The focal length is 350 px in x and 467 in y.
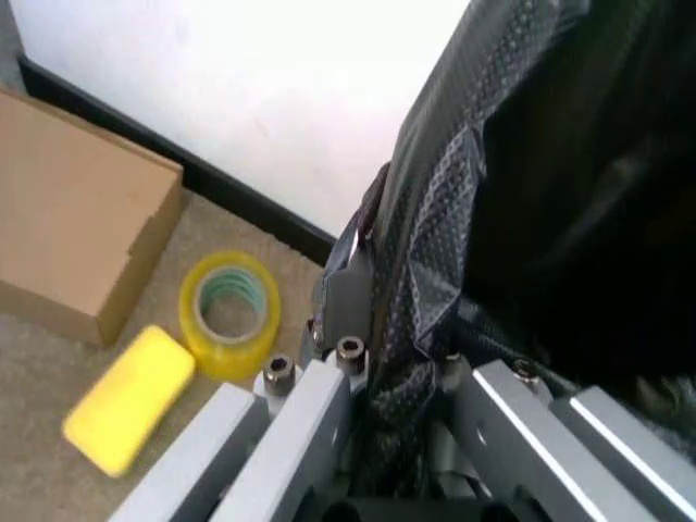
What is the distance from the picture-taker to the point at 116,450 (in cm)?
33.2

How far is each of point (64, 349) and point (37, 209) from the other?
119 millimetres

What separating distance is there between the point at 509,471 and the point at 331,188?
0.418m

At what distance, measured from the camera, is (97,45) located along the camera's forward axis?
0.446 meters

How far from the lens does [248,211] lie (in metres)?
0.529

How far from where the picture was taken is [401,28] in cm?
34.2

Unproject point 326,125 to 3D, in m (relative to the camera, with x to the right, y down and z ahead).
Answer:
(-0.022, -0.125, 0.422)

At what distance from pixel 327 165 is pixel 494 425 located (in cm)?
40.0

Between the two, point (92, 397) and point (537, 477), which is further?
point (92, 397)

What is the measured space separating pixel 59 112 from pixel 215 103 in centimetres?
20.5

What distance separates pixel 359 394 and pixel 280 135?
0.395 meters

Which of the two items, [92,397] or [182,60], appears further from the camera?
[182,60]

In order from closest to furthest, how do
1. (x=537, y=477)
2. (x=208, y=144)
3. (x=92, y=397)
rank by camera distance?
(x=537, y=477) → (x=92, y=397) → (x=208, y=144)

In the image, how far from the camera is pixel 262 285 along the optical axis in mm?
461

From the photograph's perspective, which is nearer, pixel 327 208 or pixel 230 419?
pixel 230 419

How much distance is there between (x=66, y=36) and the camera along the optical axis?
17.76 inches

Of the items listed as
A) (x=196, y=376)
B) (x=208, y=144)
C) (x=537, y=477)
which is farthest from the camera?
(x=208, y=144)

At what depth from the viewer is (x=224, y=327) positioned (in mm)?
451

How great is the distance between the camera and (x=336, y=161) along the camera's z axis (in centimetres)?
44.6

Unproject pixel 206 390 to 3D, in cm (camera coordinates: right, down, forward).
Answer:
(-16.3, 11.2, 41.2)

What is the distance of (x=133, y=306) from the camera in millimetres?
428

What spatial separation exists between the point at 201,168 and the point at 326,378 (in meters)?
0.486

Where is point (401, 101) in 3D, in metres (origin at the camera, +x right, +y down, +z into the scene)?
(0.062, -0.133, 0.382)
